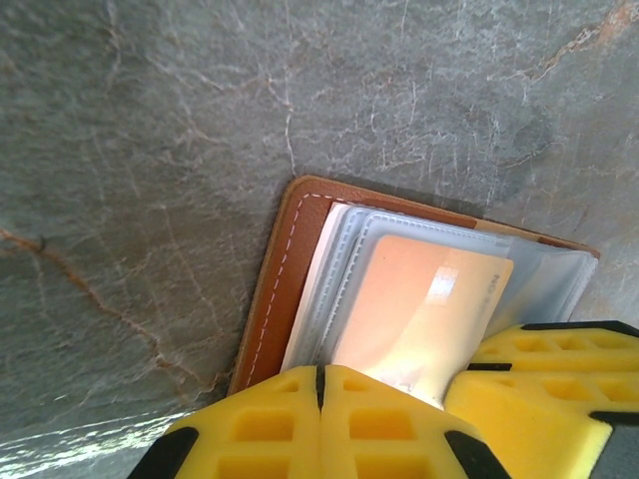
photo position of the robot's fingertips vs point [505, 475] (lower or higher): Higher.
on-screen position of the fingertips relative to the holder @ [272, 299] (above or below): Below.
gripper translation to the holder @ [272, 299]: Left by 1.0 cm / up by 2.5 cm / back by 0.0 cm.
